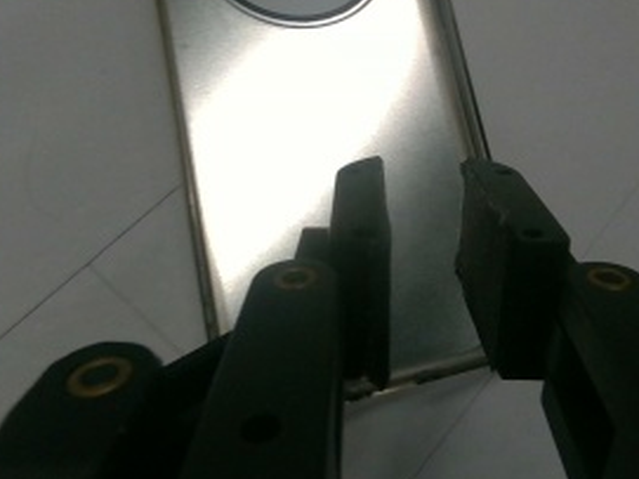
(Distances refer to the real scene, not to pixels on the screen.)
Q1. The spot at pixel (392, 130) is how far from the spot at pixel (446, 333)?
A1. Taking depth into account, the spot at pixel (446, 333) and the spot at pixel (392, 130) are 2.3 inches apart.

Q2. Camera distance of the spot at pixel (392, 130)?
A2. Seen from the camera, the spot at pixel (392, 130) lies at a depth of 5.7 inches.

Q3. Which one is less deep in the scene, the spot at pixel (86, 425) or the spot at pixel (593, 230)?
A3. Looking at the spot at pixel (86, 425) and the spot at pixel (593, 230), the camera sits closer to the spot at pixel (86, 425).

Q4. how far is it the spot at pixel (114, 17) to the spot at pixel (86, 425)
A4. The distance from the spot at pixel (114, 17) to the spot at pixel (86, 425) is 4.8 inches.

